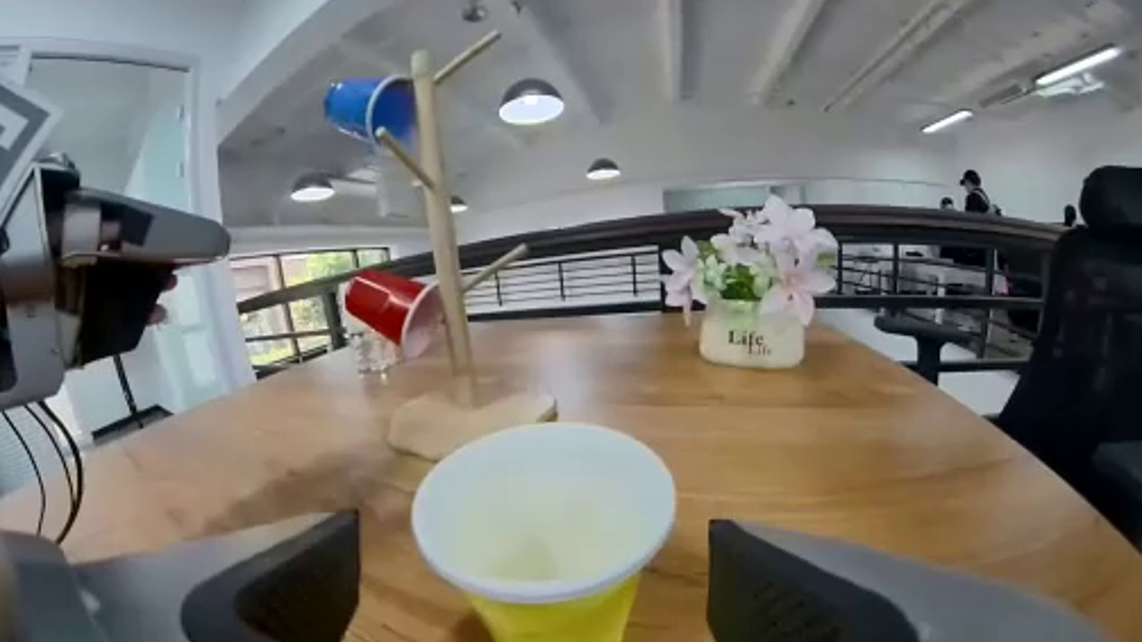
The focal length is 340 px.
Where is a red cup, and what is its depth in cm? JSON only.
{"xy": [402, 309], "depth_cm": 27.5}
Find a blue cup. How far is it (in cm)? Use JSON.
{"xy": [357, 107], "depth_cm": 23.4}
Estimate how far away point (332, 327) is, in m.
1.361
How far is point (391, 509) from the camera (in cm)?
19.8
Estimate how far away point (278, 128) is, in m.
3.185
